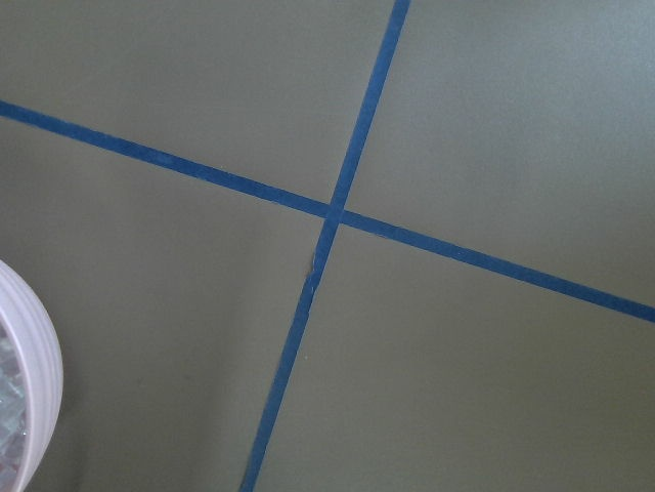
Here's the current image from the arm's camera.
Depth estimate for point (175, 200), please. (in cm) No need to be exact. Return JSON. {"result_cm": 32}
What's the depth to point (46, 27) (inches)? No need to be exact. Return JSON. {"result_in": 12}
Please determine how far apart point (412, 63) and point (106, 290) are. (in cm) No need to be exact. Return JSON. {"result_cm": 26}
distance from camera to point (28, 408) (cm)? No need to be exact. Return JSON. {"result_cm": 23}
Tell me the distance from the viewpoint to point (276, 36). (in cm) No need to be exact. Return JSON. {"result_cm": 32}
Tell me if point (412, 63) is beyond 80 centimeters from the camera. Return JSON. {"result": false}
